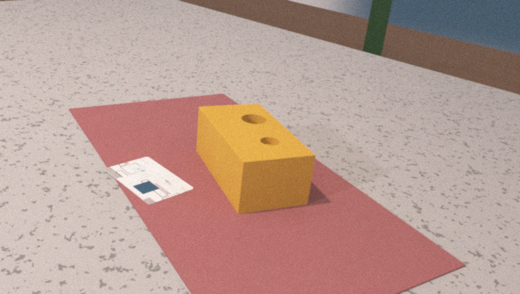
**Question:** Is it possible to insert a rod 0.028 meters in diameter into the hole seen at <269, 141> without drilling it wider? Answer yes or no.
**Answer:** no

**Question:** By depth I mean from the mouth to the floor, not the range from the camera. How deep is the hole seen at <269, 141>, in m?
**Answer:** about 0.008 meters

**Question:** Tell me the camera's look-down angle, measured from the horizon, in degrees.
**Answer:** about 25°

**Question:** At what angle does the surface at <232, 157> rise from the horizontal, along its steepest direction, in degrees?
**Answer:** about 90°

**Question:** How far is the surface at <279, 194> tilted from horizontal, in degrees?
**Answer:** about 90°

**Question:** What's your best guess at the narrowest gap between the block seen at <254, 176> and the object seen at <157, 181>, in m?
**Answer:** about 0.028 meters

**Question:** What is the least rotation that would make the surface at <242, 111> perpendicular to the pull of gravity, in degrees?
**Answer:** about 0°

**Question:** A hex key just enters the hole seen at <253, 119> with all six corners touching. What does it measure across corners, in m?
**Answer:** about 0.028 meters

